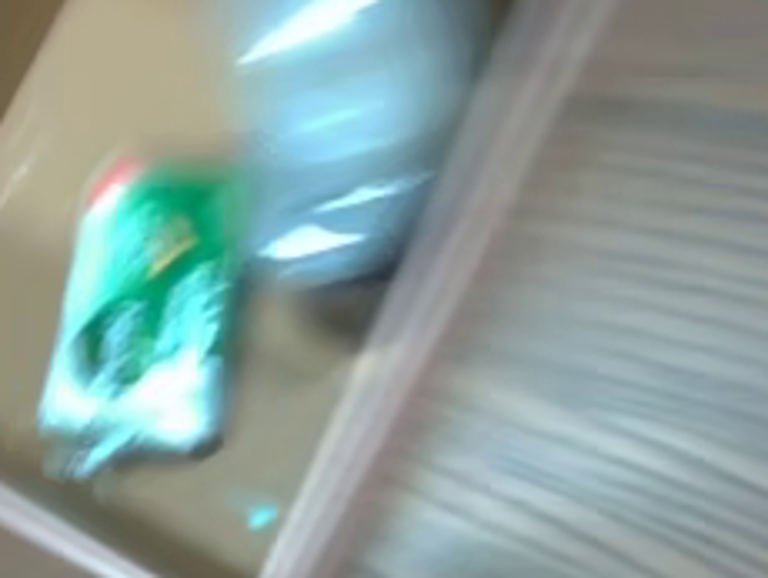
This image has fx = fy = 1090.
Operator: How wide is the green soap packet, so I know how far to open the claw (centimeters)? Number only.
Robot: 5.5
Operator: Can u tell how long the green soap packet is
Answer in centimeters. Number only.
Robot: 9.4
